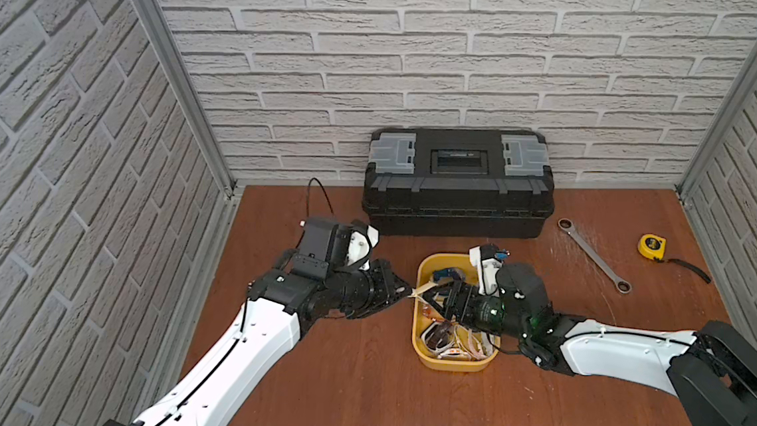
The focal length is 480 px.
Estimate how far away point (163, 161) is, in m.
0.982
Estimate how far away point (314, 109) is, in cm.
110.8
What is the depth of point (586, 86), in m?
1.062
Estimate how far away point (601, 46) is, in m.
0.988
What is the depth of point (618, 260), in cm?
109.2
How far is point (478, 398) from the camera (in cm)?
88.9
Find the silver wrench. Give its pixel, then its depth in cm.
(565, 224), 114.7 cm
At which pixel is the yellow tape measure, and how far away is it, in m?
(653, 246), 1.088 m
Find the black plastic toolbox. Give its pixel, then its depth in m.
(438, 182), 0.996 m
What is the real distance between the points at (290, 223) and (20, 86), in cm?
58.7
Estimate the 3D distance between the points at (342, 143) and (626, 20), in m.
0.674
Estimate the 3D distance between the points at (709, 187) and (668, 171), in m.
0.107
